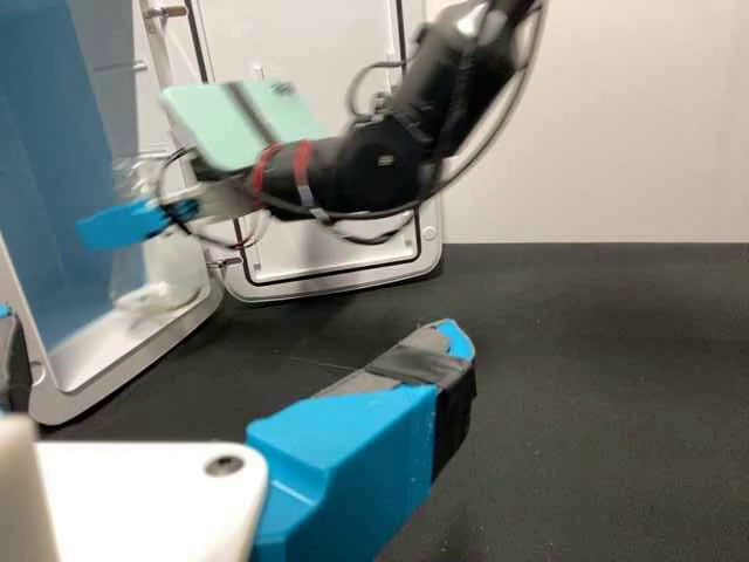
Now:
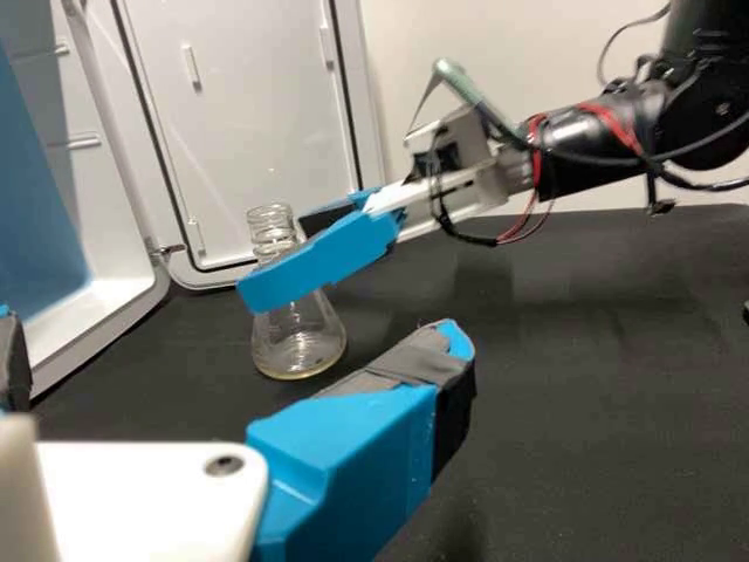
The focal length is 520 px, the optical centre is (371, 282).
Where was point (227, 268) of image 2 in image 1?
[281, 283]
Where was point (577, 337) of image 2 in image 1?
[649, 379]
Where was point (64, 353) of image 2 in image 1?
[125, 360]
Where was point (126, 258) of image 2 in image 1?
[184, 268]
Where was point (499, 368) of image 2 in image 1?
[567, 406]
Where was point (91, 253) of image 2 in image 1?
[150, 262]
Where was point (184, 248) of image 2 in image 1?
[240, 262]
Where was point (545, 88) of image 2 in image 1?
[609, 118]
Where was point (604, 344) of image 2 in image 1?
[679, 388]
